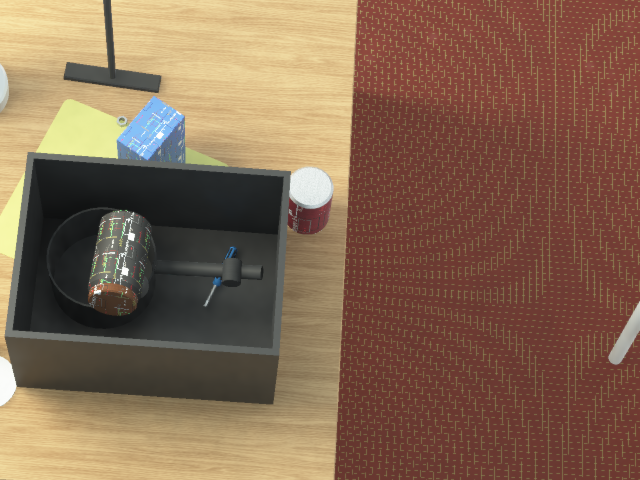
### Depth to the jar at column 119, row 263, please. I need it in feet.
The camera is 9.4 ft from the jar at column 119, row 263.

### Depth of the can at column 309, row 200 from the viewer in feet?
I'd estimate 10.0 ft.

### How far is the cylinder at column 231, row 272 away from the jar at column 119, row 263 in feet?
Around 0.6 ft, point to point.

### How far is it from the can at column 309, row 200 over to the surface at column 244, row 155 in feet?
I'd say 0.7 ft.

